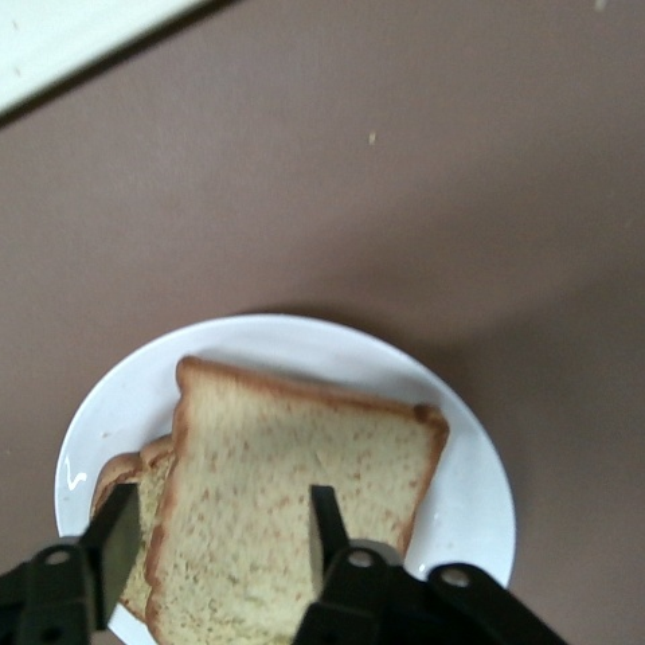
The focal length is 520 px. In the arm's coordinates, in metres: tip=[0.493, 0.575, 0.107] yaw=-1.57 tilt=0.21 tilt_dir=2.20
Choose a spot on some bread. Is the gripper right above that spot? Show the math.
Bread: at (260, 437)
Where the gripper would land: (258, 432)
Error right in the picture ≈ 0.001 m
Error up in the picture ≈ -0.002 m
Picture right, in the arm's axes = (cos(yaw), sin(yaw)) = (cos(-1.57), sin(-1.57)) = (0.001, -1.000)
Picture up, in the arm's axes = (-sin(yaw), cos(yaw)) = (1.000, 0.001)
Move = error right × picture right + error up × picture up = 0.001 × (0.001, -1.000) + (-0.002) × (1.000, 0.001) = (-0.002, -0.001) m
New position = tip + move = (0.493, 0.575) + (-0.002, -0.001) = (0.491, 0.574) m
Length of the move = √((-0.002)² + (-0.001)²) = 0.002 m
Lined up (within 0.02 m)? 0.002 < 0.02, so yes
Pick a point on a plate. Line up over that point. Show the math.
Plate: at (465, 518)
Where the gripper would land: (258, 432)
Error right in the picture ≈ 0.093 m
Error up in the picture ≈ -0.048 m
Picture right, in the arm's axes = (cos(yaw), sin(yaw)) = (cos(-1.57), sin(-1.57)) = (0.001, -1.000)
Picture up, in the arm's axes = (-sin(yaw), cos(yaw)) = (1.000, 0.001)
Move = error right × picture right + error up × picture up = 0.093 × (0.001, -1.000) + (-0.048) × (1.000, 0.001) = (-0.048, -0.093) m
New position = tip + move = (0.493, 0.575) + (-0.048, -0.093) = (0.445, 0.482) m
Length of the move = √((-0.048)² + (-0.093)²) = 0.105 m
Already lined up (within 0.02 m)? 0.105 ≥ 0.02, so no
